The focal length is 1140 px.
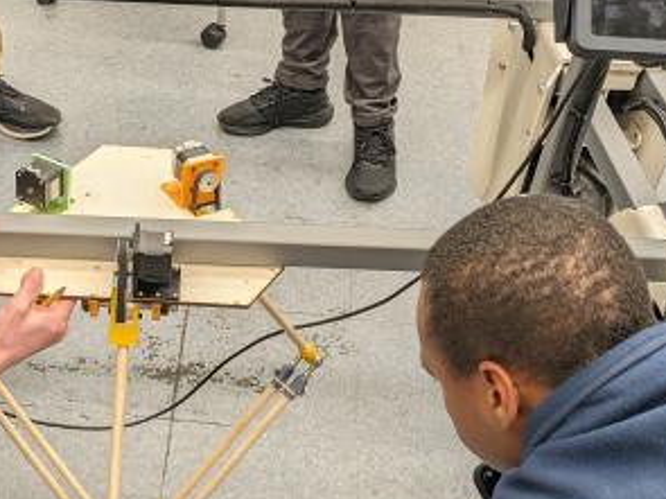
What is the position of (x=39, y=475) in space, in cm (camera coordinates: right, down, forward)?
(-46, 35, 176)

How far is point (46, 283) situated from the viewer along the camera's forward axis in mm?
1392

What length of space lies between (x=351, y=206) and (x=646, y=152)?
27.8 inches

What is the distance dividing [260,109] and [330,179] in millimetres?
254

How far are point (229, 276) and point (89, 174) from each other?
36 cm

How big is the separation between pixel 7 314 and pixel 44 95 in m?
1.59

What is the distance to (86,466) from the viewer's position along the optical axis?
6.18 feet

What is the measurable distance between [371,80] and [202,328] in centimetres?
67

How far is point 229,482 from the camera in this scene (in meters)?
1.90

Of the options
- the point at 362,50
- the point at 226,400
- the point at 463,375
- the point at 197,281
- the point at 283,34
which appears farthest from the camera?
the point at 283,34

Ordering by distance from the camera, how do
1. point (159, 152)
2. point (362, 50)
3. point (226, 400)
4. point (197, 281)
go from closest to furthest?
point (197, 281) → point (159, 152) → point (226, 400) → point (362, 50)

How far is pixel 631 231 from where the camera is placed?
5.32ft

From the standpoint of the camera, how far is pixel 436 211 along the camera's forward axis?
2571mm

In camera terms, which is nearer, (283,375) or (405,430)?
(283,375)

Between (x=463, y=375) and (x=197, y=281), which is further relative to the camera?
(x=197, y=281)

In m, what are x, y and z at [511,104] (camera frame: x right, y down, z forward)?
(0.32, -0.26, 2.10)

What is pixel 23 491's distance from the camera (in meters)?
1.83

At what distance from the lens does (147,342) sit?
2130 mm

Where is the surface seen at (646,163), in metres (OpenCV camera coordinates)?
(0.54, -0.15, 2.06)

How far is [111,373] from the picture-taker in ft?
6.78

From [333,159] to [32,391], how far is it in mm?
977

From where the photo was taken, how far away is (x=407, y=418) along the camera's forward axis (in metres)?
2.07
